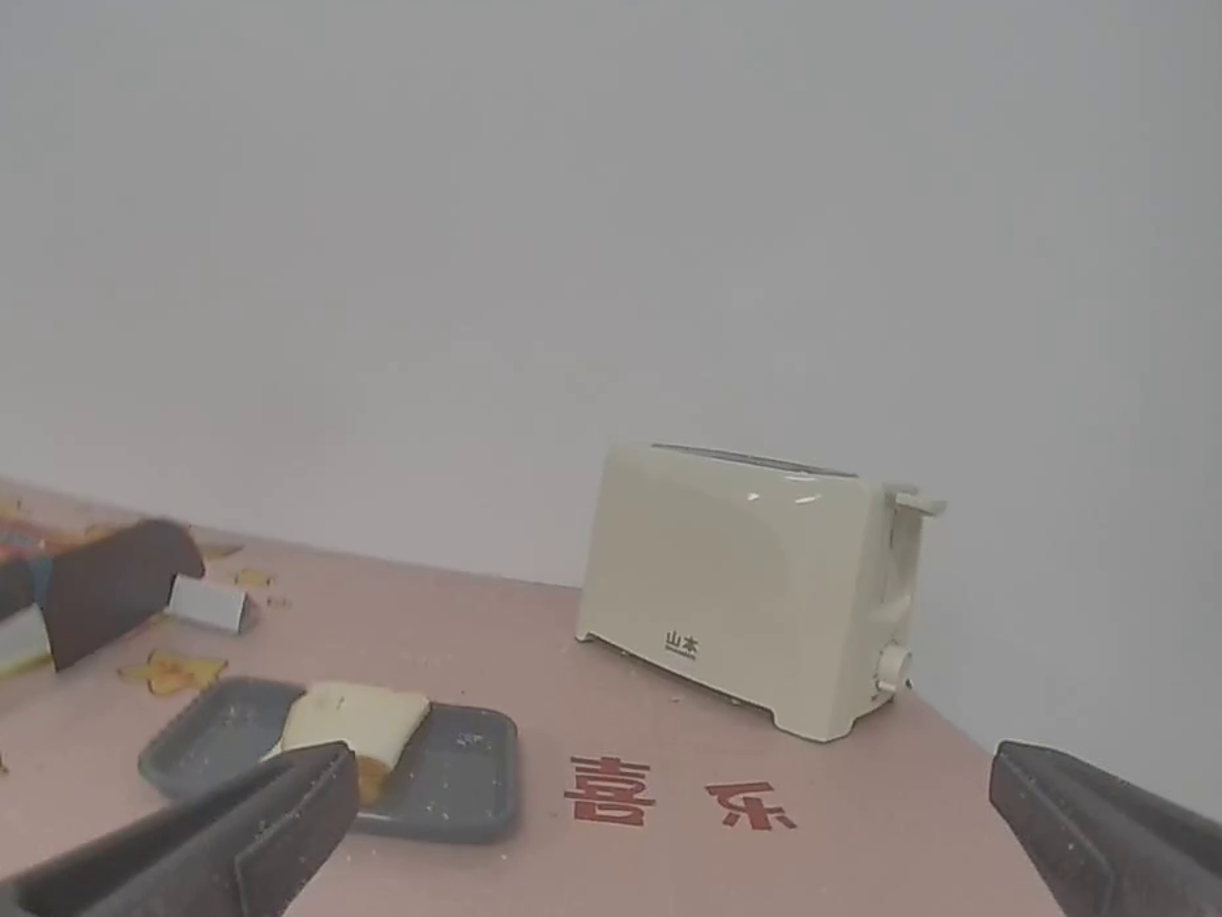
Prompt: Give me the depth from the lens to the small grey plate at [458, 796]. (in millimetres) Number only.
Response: 268

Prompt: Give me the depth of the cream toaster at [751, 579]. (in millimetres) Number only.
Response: 419

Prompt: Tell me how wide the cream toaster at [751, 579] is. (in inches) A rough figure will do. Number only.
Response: 6

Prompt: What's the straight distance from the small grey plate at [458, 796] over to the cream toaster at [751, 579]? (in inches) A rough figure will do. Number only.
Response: 9

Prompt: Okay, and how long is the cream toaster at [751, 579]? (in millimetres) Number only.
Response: 235

